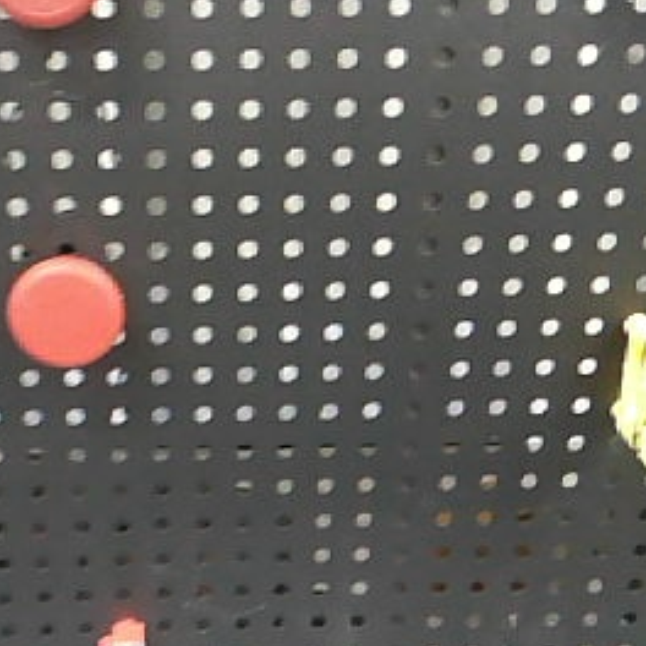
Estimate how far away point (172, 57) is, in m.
0.391
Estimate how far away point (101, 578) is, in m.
0.478
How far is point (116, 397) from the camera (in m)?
0.444
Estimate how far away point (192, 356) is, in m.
0.437
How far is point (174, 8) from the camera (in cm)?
38.6
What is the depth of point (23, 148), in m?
0.402
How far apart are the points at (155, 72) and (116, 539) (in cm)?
17.6
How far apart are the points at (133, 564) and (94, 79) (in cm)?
18.4
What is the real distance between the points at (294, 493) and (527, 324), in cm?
10.6
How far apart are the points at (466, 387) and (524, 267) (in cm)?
4.8
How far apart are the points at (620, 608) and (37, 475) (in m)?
0.242
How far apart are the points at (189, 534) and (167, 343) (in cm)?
8.0
